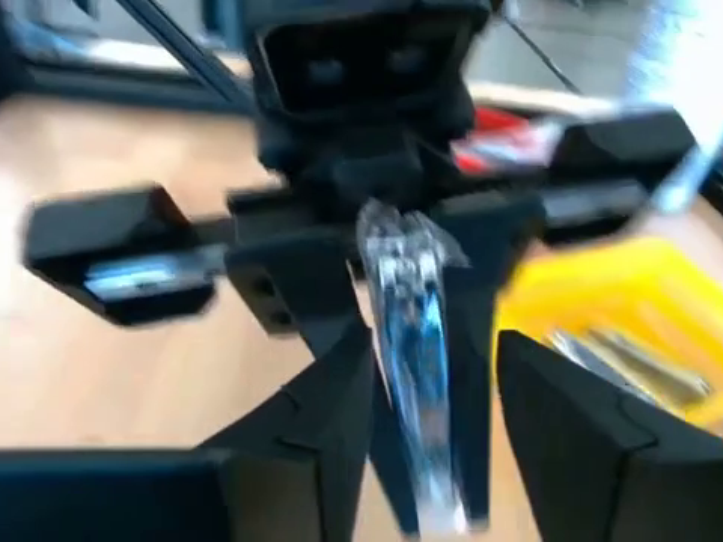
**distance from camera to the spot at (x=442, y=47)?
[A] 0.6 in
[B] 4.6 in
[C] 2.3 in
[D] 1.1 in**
B

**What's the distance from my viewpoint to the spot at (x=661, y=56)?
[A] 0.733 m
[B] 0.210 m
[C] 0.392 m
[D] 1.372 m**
C

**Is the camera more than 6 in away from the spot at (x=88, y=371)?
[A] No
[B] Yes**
B

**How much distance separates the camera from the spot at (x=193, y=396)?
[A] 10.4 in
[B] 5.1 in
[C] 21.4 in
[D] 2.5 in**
A

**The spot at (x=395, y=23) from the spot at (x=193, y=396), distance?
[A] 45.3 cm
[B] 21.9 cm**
B

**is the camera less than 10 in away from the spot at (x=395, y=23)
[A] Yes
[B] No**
A

